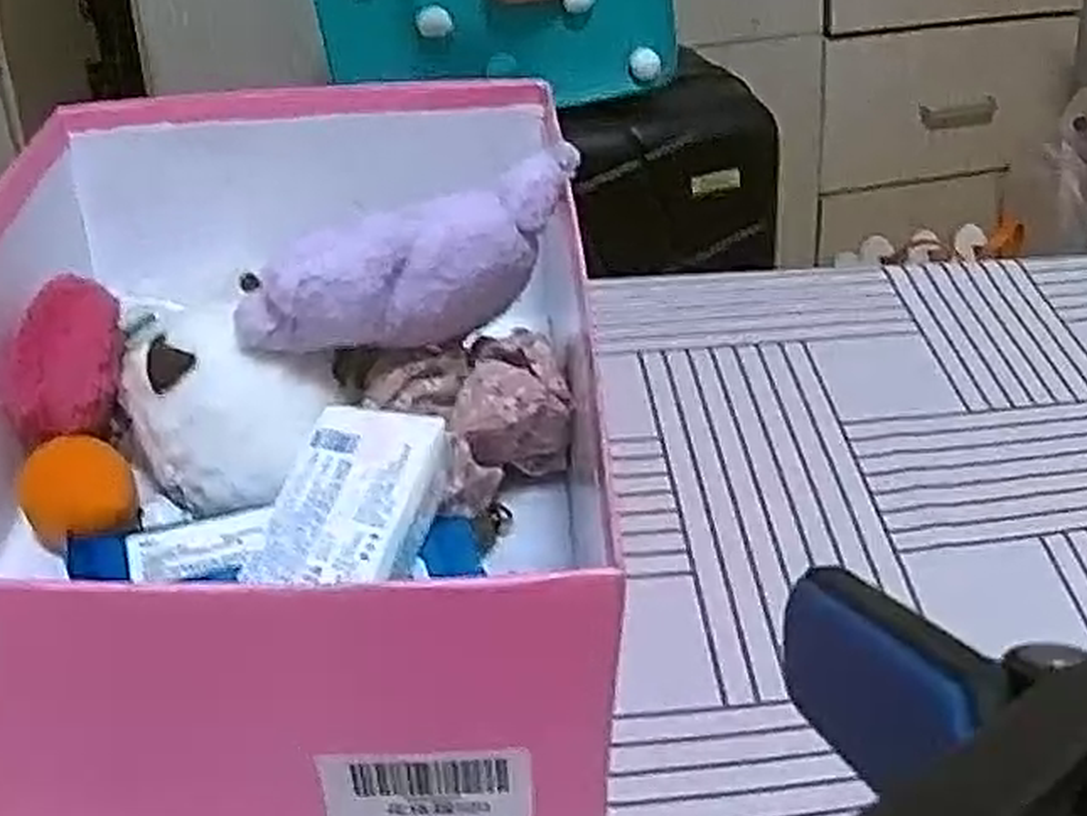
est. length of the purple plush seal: 4 inches
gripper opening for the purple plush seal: 2 inches
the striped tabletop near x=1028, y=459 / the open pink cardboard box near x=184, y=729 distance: 13 inches
